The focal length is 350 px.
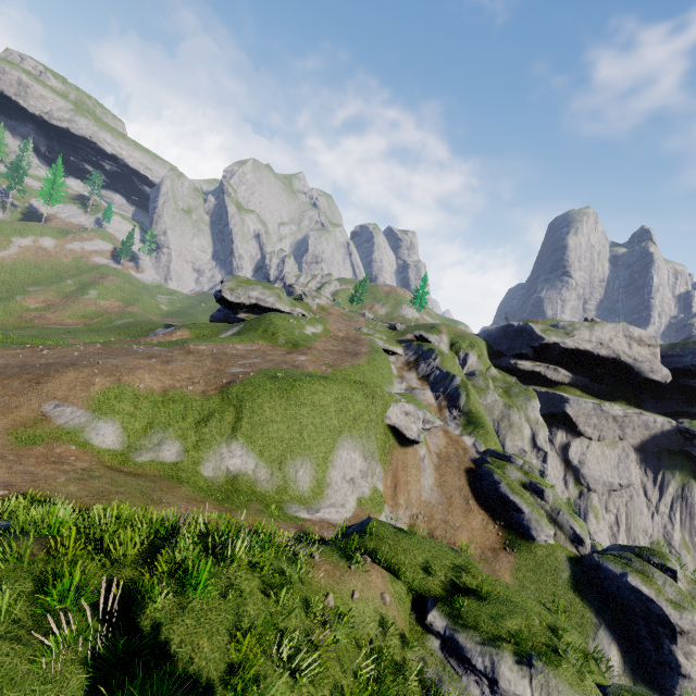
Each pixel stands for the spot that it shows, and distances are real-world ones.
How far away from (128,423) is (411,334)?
4864cm

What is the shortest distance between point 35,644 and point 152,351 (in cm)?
2344

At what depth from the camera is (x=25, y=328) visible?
53125 mm

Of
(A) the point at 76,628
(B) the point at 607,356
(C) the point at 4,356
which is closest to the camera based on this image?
(A) the point at 76,628

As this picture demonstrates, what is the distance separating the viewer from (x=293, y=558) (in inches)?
378

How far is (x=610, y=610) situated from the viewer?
785 inches

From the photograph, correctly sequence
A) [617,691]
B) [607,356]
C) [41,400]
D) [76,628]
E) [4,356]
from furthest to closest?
[607,356] → [4,356] → [41,400] → [617,691] → [76,628]

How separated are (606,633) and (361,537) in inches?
672

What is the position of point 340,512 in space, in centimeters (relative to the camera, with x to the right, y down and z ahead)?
(-41, 961, 2030)

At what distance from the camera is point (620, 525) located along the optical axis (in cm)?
4678

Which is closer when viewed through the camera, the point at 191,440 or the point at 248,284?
the point at 191,440

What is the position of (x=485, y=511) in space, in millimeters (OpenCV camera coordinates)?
(10019, 11919, 25344)

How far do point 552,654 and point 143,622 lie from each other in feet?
37.2

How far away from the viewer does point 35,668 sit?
17.3ft

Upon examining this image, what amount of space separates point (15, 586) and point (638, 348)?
2740 inches

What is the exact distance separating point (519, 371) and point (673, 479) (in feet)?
80.4

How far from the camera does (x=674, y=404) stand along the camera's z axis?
56.2 metres

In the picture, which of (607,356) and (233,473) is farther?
(607,356)

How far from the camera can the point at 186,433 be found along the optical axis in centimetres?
1941

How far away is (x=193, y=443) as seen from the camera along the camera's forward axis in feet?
63.0

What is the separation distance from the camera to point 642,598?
19.0m

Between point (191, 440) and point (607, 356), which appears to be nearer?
point (191, 440)

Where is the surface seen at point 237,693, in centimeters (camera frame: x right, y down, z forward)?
(-193, 604, 609)
